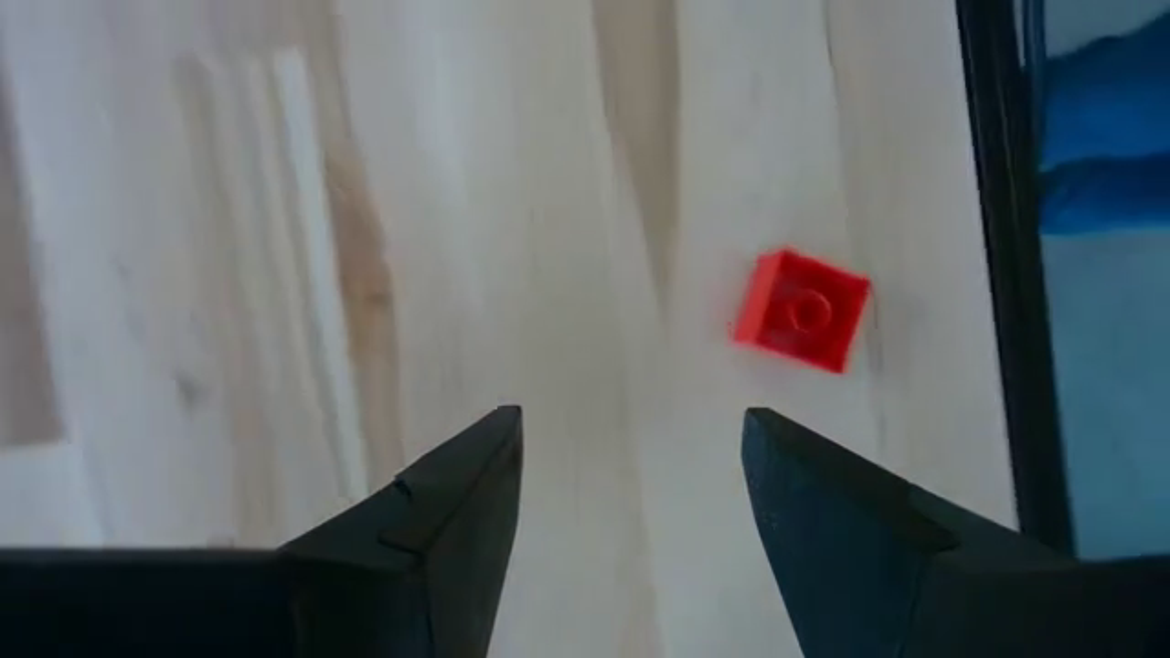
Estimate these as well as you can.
Measured across, the small red one-stud block at pixel (797, 322) comes to 3.6 cm.
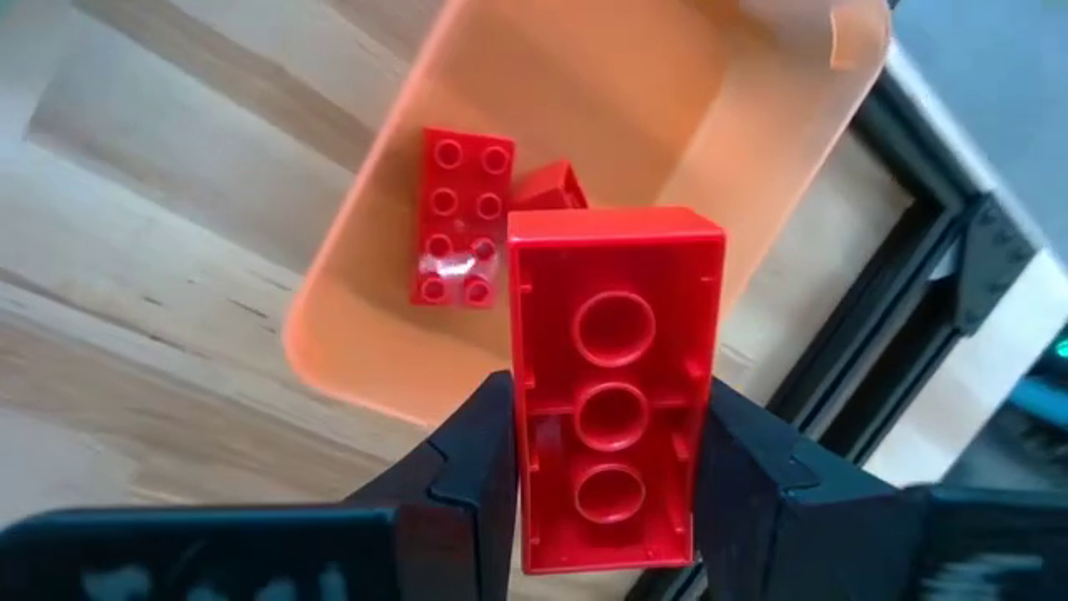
Measured across, the red block at pixel (618, 269) comes to 3.1 cm.
